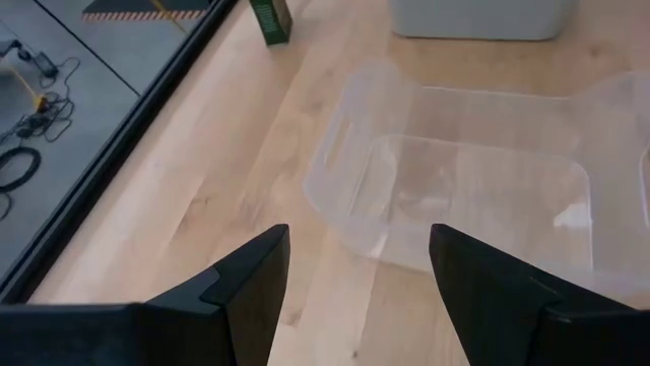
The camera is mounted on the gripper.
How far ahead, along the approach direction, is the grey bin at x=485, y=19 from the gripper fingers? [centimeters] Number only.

27.7

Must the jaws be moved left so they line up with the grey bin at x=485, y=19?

no

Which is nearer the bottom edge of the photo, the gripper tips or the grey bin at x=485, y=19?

the gripper tips

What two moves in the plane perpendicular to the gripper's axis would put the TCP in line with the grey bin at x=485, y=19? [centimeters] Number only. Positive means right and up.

[15.1, 10.2]

